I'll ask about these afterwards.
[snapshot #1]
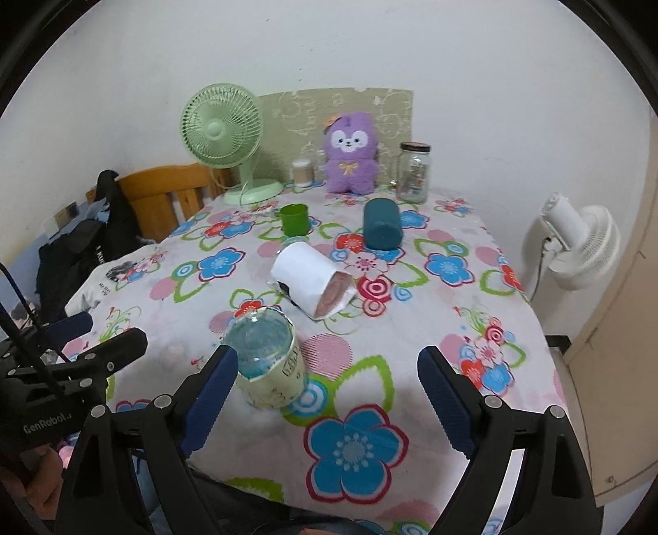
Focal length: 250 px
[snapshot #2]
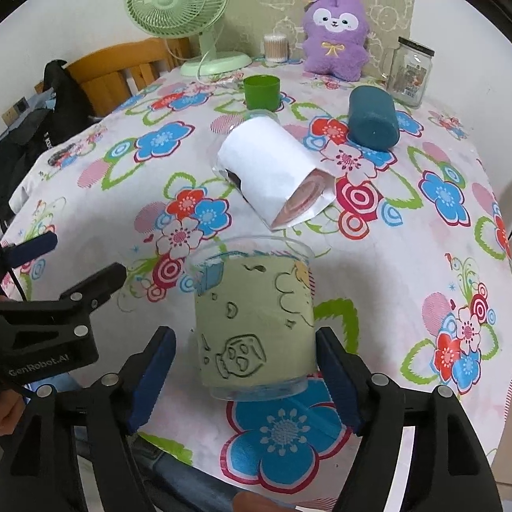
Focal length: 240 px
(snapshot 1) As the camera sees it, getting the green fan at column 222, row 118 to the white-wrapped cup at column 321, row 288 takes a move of 22.5 centimeters right, 36.8 centimeters down and 18.6 centimeters back.
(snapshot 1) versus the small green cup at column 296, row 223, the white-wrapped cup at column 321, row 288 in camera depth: closer
